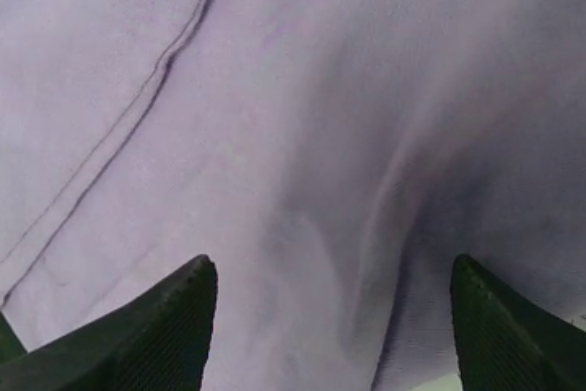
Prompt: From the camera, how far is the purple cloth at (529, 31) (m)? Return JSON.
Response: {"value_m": 0.130}

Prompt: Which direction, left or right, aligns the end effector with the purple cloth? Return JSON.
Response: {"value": "right"}

